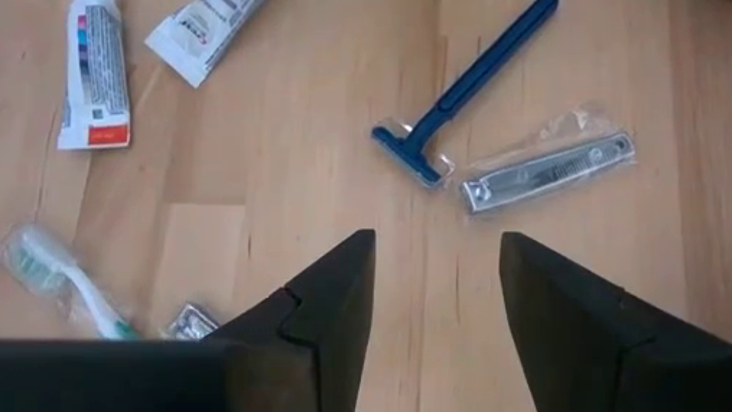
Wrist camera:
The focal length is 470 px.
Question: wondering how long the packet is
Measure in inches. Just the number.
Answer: 3.2

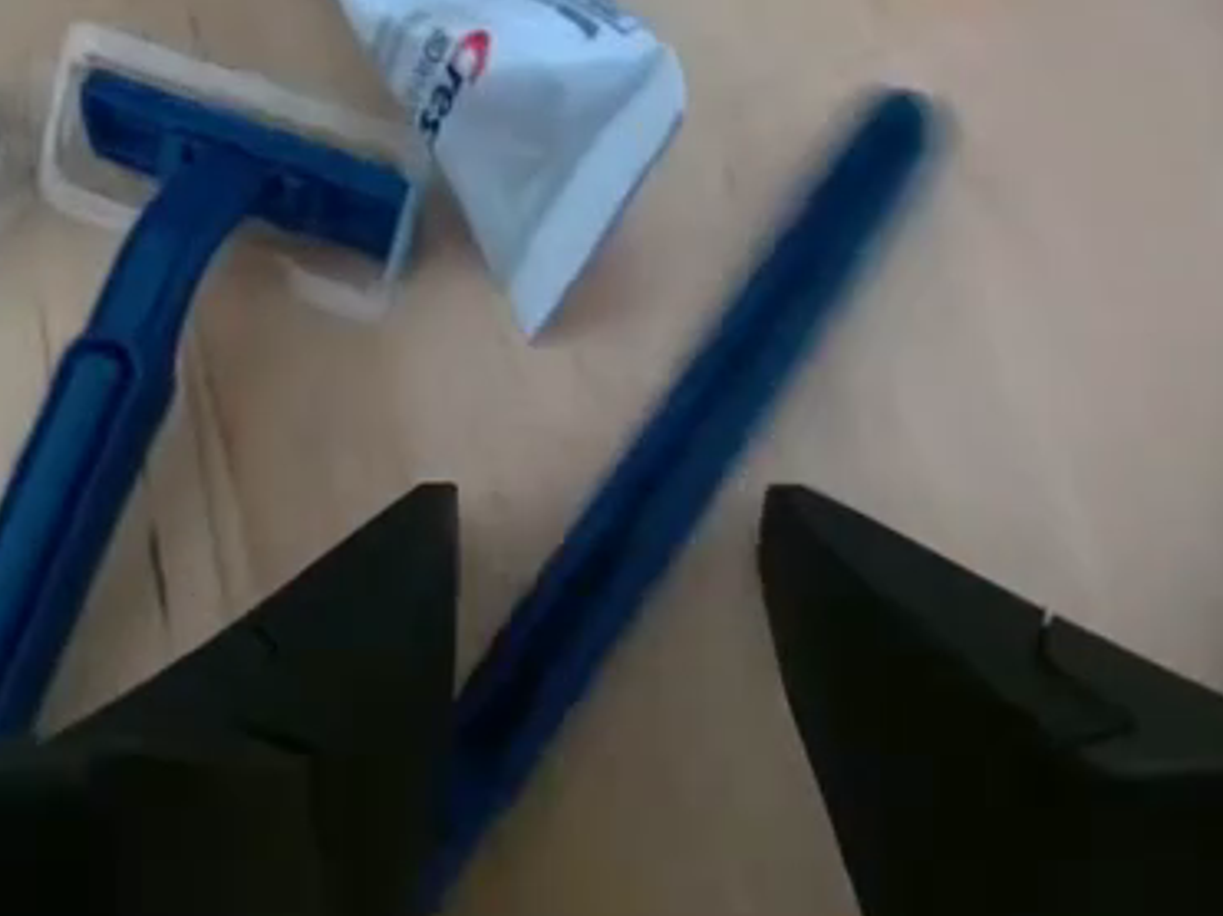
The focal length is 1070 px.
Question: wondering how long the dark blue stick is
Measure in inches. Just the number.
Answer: 3.7

